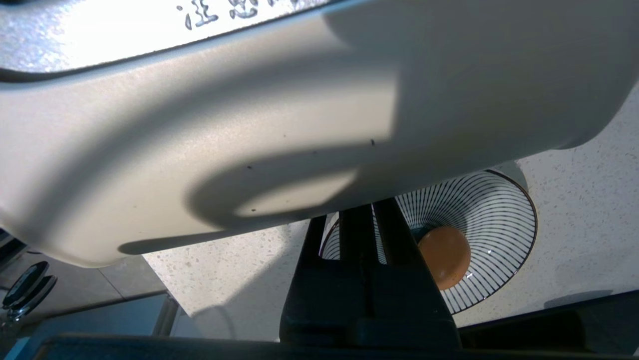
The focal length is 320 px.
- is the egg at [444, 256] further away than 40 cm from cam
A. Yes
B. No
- B. No
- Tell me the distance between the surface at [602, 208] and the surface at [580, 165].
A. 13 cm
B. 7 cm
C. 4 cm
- B. 7 cm
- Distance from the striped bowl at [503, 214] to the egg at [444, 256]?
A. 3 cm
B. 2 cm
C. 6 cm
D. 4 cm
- C. 6 cm
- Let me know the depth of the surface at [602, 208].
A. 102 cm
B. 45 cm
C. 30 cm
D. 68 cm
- C. 30 cm
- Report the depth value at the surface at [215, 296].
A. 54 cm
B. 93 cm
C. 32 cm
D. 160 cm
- C. 32 cm
